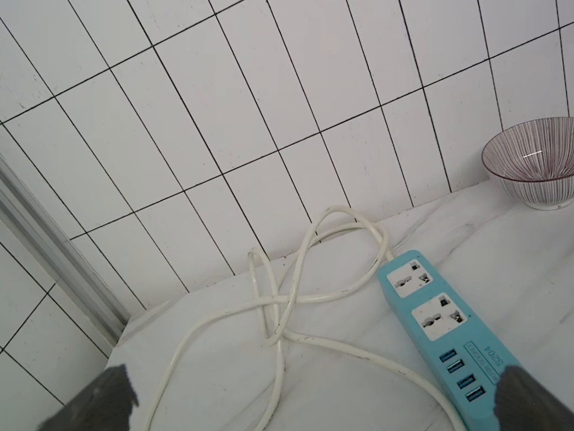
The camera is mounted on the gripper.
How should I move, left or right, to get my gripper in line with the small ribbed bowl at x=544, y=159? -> right
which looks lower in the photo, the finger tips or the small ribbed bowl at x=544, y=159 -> the finger tips
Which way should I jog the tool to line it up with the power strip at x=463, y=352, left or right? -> right
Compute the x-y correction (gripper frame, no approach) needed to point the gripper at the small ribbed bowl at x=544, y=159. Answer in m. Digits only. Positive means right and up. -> [0.259, -0.080]
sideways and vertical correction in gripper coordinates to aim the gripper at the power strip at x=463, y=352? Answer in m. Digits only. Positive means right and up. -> [0.111, -0.133]
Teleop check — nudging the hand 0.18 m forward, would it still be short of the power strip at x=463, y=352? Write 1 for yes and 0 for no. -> 0
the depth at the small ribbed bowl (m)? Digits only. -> 0.401
